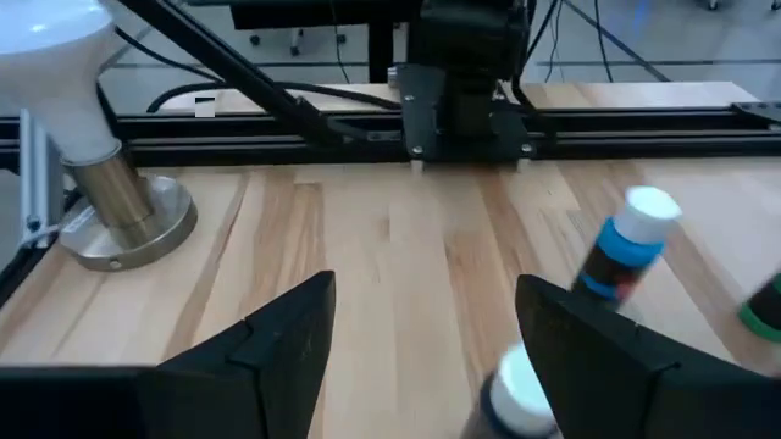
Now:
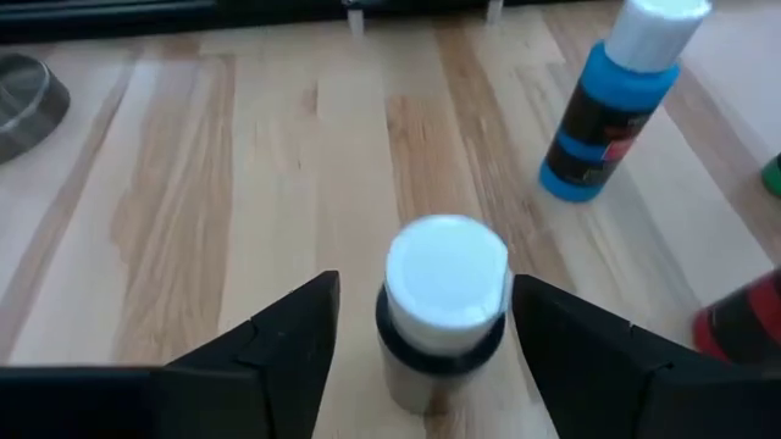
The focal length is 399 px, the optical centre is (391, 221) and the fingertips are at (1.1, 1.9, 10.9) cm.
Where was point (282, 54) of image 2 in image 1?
[359, 186]
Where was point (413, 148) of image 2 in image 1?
[466, 272]
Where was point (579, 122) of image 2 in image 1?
[596, 269]
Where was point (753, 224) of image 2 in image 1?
[736, 354]
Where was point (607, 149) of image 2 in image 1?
[617, 289]
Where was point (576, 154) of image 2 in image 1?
[595, 289]
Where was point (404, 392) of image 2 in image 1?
out of view
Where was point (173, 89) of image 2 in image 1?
[276, 210]
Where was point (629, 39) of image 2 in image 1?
[630, 224]
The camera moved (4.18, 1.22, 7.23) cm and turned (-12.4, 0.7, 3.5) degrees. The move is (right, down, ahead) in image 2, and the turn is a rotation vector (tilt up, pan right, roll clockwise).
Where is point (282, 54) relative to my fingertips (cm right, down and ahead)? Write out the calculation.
Same point in image 1: (359, 186)
Lens distortion: small
Without the rotation = (359, 186) rotated by (12.4, -0.7, -3.5) degrees = (348, 98)
Shift in x = 348 - 282 = 66 px
Pixels from centre = 348 - 391 = -43 px
Depth = (focal length * move right - pixels from centre * move ahead) / shift = (399 * 4.18 - (-43) * 7.23) / 66 = (1667.82 - (-310.89)) / 66 = 1978.71 / 66 = 30.0 cm
Right of the camera ≈ -8.3 cm
Down from the camera ≈ -12.7 cm
From the fingertips = (right, down, depth) - fingertips = (-8.3, -12.7, 30.0) - (1.1, 1.9, 10.9) = (-9.4, -14.6, 19.1) cm
Is that point where the fingertips would close? no
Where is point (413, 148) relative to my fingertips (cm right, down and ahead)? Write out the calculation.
Same point in image 1: (466, 272)
Lens distortion: small
Without the rotation = (466, 272) rotated by (12.4, -0.7, -3.5) degrees = (461, 181)
Shift in x = 461 - 413 = 48 px
Pixels from centre = 461 - 391 = 70 px
Depth = (focal length * move right - pixels from centre * move ahead) / shift = (399 * 4.18 - 70 * 7.23) / 48 = (1667.82 - 506.1) / 48 = 1161.72 / 48 = 24.2 cm
Right of the camera = (x - centre x) * depth / focal length = (413 - 391) * 24.2 / 399 = 1.3 cm
Down from the camera = (y - centre y) * depth / focal length = (148 - 221) * 24.2 / 399 = -4.4 cm
From the fingertips = (right, down, depth) - fingertips = (1.3, -4.4, 24.2) - (1.1, 1.9, 10.9) = (0.2, -6.3, 13.3) cm
Is that point where the fingertips would close? no
